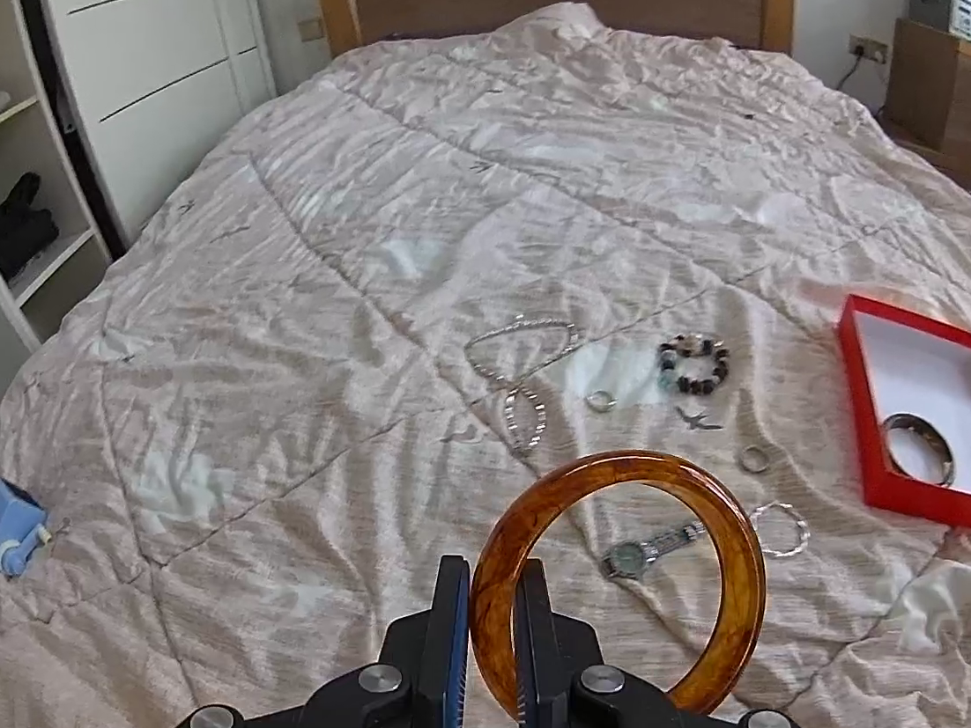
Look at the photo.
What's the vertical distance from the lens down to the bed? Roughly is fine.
28 centimeters
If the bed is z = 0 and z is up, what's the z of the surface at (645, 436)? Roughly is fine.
0 centimeters
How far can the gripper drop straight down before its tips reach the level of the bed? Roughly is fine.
16 centimeters
